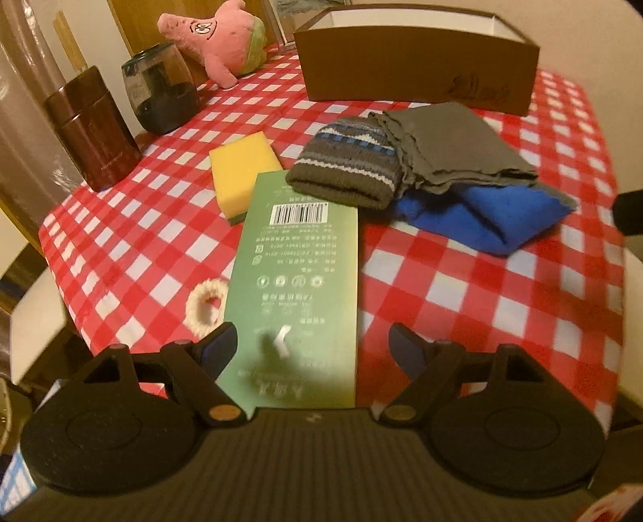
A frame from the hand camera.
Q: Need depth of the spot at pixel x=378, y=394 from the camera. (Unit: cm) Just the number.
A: 17.3
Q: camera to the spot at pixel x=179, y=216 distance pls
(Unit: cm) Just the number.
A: 31.2
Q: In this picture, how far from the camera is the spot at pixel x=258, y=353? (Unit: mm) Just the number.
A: 188
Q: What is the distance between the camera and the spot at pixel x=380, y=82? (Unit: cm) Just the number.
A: 35.9
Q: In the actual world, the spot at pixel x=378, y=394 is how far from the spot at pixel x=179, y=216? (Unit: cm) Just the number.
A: 27.2
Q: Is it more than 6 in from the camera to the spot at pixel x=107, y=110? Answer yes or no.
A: Yes
